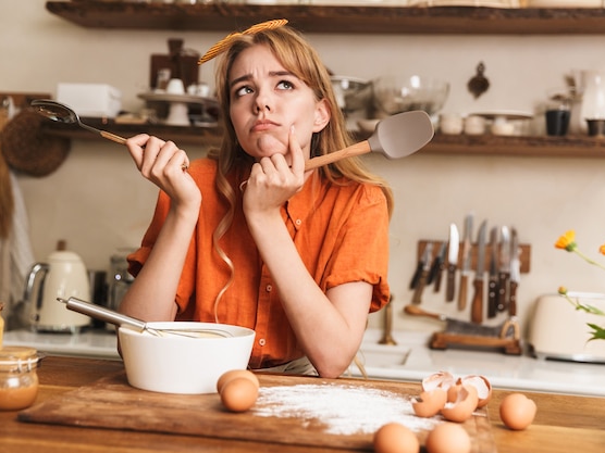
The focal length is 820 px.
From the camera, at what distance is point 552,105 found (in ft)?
7.94

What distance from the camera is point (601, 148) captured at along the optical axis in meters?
2.34

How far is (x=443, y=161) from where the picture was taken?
2.60 meters

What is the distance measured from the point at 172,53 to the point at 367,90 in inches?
25.6

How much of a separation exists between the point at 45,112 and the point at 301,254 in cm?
53

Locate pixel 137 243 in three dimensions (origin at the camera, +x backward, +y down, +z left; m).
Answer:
(-2.75, 0.06, 0.55)

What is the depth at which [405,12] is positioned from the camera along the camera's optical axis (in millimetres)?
2386

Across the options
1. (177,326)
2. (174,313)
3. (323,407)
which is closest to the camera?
(323,407)

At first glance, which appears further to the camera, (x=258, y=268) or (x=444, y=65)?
(x=444, y=65)

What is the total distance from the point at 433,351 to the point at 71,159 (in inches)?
53.6

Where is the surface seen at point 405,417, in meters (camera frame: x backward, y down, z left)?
(-0.93, 0.22, -0.12)

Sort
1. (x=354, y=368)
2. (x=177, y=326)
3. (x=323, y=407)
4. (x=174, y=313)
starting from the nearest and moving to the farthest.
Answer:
1. (x=323, y=407)
2. (x=177, y=326)
3. (x=174, y=313)
4. (x=354, y=368)

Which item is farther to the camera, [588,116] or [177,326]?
[588,116]

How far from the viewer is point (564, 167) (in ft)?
8.34

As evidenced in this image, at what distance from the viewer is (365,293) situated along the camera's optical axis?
4.58ft

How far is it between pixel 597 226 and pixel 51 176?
1790 millimetres

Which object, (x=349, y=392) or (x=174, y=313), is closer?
(x=349, y=392)

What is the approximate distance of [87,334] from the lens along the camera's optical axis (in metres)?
2.52

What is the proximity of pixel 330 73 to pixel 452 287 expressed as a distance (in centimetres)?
78

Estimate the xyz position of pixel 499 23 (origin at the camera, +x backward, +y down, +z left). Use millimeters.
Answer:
(-2433, -606, -588)

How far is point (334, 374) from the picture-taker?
133 centimetres

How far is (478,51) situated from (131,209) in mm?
1243

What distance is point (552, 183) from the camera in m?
2.55
